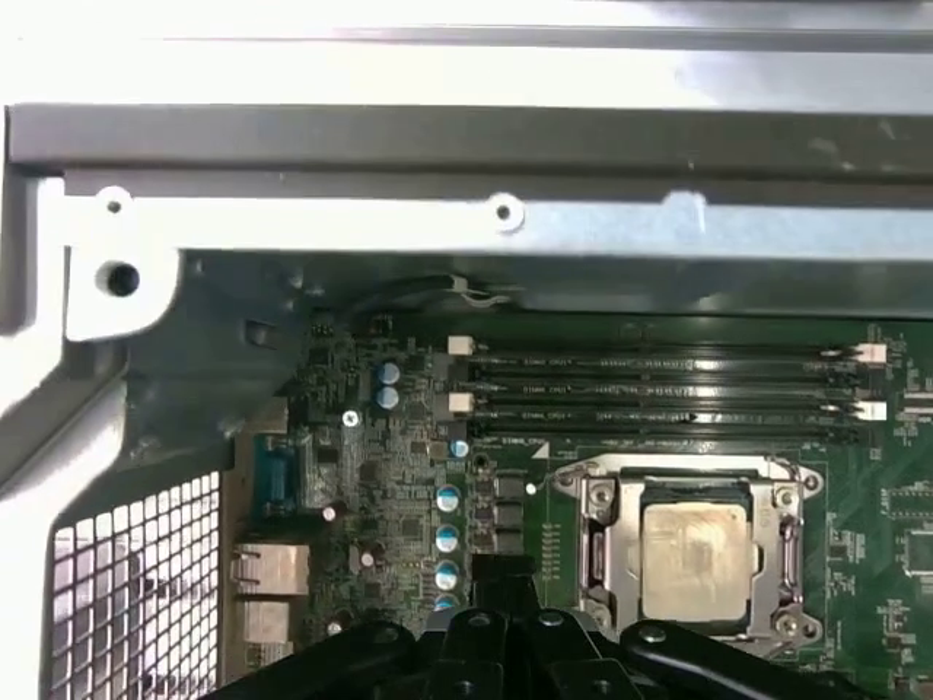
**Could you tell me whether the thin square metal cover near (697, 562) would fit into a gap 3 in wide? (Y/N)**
Y

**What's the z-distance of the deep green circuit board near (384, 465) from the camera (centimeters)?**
Estimated at 22.1 cm.

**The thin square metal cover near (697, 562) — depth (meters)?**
Estimated at 0.211 m.

